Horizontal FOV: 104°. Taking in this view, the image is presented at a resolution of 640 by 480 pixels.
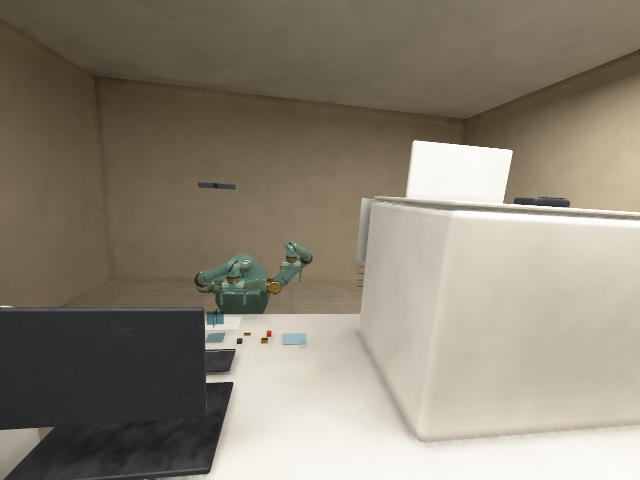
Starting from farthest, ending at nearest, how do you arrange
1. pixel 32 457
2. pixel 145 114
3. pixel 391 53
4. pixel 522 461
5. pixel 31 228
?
pixel 145 114 → pixel 31 228 → pixel 391 53 → pixel 522 461 → pixel 32 457

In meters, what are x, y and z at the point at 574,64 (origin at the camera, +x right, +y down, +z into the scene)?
(2.515, -1.735, 2.487)

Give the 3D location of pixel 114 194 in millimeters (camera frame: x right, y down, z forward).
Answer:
(-3107, -688, 3804)

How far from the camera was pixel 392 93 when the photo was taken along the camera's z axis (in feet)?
11.334

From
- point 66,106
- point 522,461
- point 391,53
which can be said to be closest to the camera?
point 522,461

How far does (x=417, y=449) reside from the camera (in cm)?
82.1

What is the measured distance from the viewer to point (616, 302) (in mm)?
841

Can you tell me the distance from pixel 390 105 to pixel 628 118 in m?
2.553

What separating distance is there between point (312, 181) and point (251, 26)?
219.7 centimetres

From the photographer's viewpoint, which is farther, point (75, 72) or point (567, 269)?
point (75, 72)

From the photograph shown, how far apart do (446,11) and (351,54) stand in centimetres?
93.2

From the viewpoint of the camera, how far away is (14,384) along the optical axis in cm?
59.6

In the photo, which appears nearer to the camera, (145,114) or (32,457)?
(32,457)

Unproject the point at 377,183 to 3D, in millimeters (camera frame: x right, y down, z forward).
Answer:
(986, -968, 4313)

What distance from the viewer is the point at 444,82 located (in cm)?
303.8

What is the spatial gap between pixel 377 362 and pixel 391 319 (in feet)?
0.937

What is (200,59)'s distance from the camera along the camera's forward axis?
2.863 m

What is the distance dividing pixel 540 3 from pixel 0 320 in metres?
3.164

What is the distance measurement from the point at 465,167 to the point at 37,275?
14.023 feet

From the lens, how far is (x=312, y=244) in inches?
171.73

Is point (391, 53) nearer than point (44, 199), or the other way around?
point (391, 53)

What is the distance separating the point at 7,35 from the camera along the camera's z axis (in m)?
2.412

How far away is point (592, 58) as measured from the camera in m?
2.370
